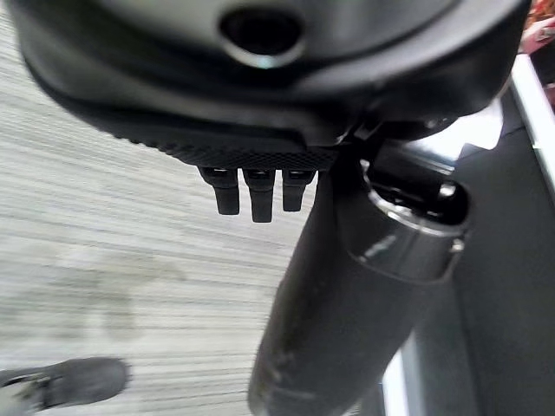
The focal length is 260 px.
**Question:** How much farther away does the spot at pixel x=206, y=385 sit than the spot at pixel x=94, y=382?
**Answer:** 9.2 cm

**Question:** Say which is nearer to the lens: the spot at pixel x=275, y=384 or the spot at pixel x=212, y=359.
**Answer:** The spot at pixel x=275, y=384

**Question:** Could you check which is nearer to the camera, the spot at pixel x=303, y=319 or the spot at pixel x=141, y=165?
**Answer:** The spot at pixel x=303, y=319

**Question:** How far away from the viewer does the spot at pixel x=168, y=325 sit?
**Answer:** 50.0 cm

